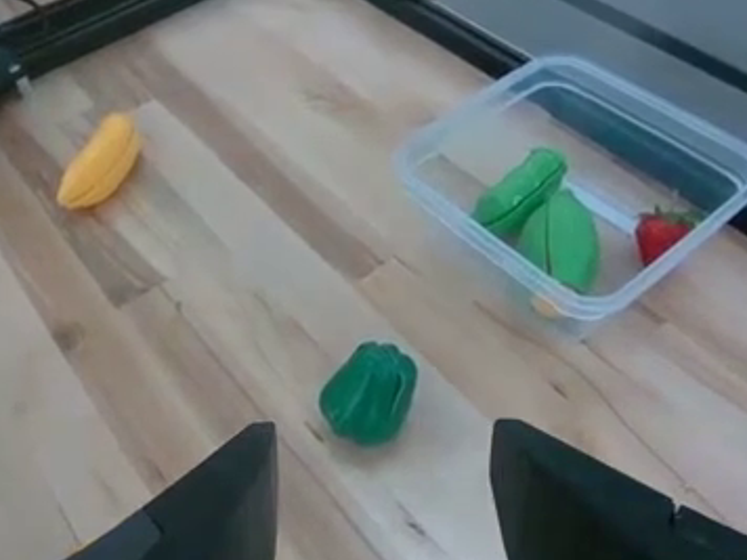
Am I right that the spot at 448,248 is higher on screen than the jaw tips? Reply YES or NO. YES
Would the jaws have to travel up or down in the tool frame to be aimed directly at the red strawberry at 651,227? down
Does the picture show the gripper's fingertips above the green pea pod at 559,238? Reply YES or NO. NO
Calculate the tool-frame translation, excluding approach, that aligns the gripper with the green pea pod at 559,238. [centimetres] right by 12.7, then down by 3.4
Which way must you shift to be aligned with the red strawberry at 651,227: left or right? right
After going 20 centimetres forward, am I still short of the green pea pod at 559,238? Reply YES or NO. YES
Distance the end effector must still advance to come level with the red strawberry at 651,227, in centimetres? 32.3
